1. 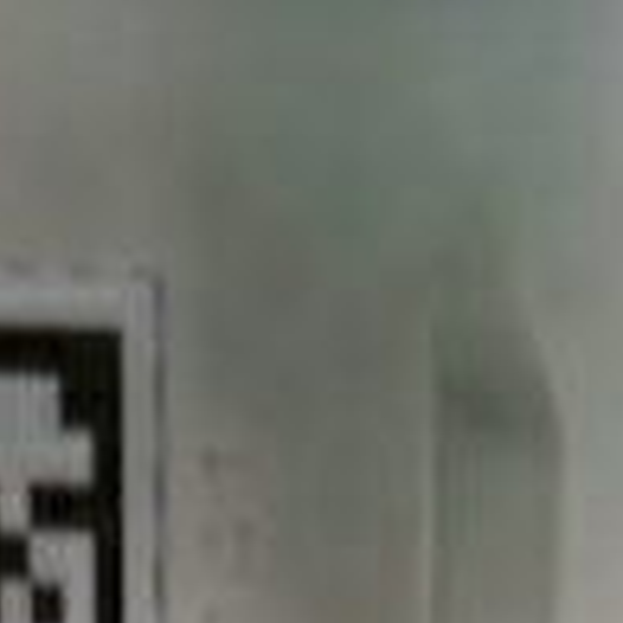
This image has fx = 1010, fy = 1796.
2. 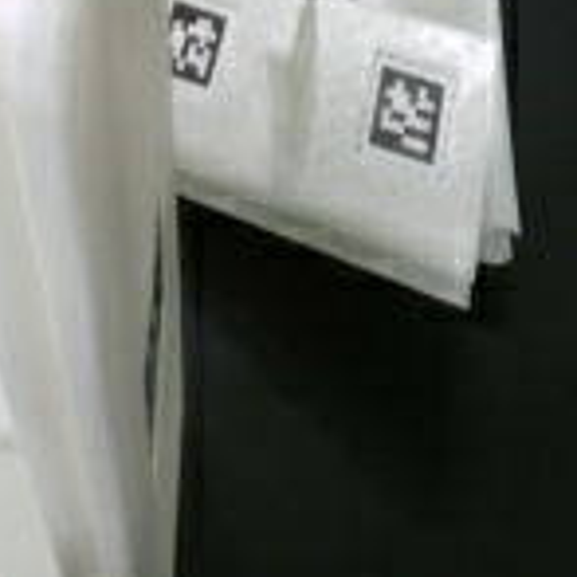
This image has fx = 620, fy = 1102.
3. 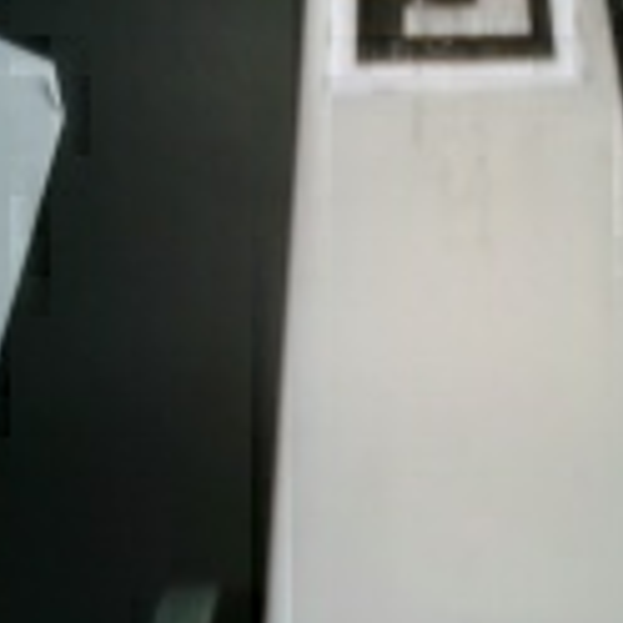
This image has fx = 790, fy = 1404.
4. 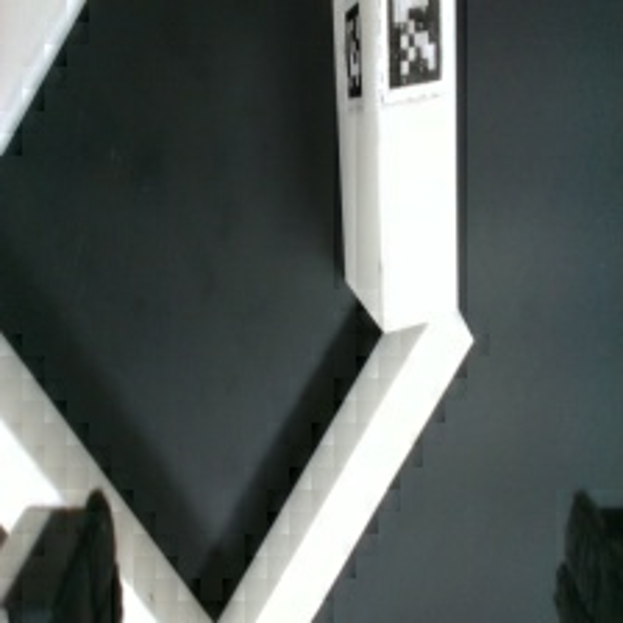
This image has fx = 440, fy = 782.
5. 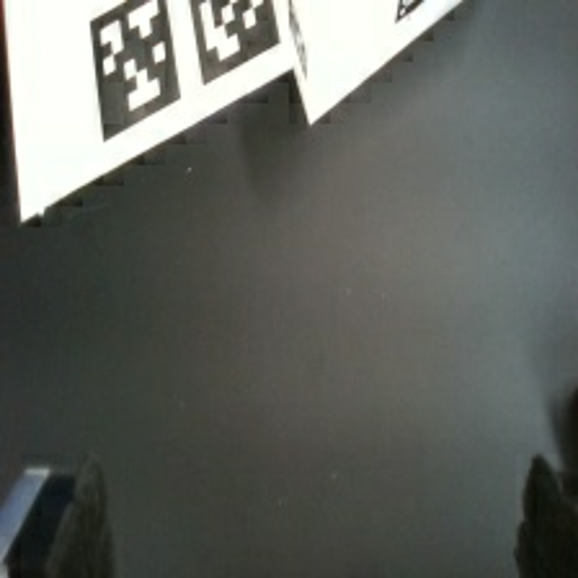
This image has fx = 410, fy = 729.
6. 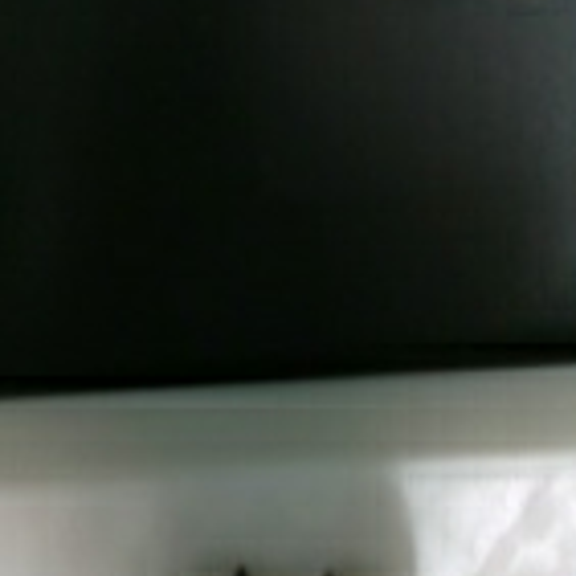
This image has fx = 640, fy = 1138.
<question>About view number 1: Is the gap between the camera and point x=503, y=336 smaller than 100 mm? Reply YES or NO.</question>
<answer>YES</answer>
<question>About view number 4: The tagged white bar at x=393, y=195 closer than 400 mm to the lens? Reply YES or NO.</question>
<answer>YES</answer>
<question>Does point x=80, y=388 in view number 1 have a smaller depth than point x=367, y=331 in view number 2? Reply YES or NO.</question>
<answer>YES</answer>
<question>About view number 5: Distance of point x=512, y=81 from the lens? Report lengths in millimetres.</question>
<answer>229 mm</answer>
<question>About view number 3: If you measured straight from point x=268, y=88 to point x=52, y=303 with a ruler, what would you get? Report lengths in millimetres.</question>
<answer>61 mm</answer>
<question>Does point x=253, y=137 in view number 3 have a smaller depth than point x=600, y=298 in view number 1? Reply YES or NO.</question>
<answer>NO</answer>
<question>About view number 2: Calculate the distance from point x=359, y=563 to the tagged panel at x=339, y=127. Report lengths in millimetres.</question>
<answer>76 mm</answer>
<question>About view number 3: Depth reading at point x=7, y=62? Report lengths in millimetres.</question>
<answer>212 mm</answer>
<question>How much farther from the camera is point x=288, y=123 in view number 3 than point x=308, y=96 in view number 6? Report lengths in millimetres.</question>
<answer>116 mm</answer>
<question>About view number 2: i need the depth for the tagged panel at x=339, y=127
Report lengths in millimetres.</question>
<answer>198 mm</answer>
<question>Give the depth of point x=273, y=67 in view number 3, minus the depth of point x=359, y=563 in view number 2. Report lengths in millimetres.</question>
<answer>40 mm</answer>
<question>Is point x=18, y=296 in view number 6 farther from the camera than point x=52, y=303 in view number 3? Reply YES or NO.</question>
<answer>NO</answer>
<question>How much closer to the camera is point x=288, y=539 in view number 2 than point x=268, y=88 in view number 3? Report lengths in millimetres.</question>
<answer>39 mm</answer>
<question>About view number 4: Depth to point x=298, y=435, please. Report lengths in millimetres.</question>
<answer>230 mm</answer>
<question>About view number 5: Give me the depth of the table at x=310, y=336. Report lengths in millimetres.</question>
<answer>217 mm</answer>
